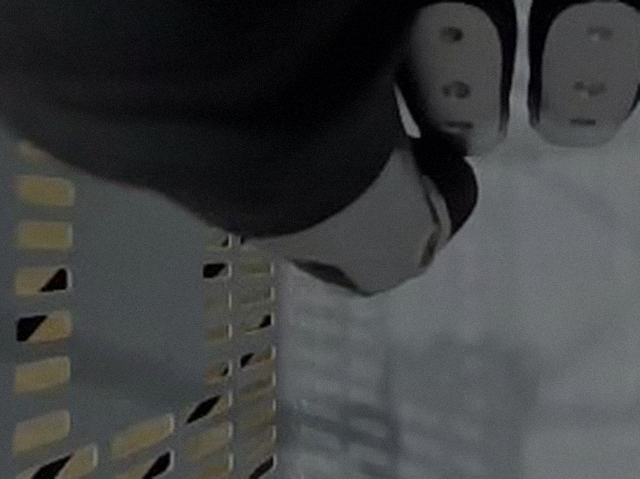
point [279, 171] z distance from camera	3 in
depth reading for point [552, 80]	3 in
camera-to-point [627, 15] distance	3 in
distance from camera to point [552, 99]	3 in
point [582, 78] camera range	3 in
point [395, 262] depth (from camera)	4 in
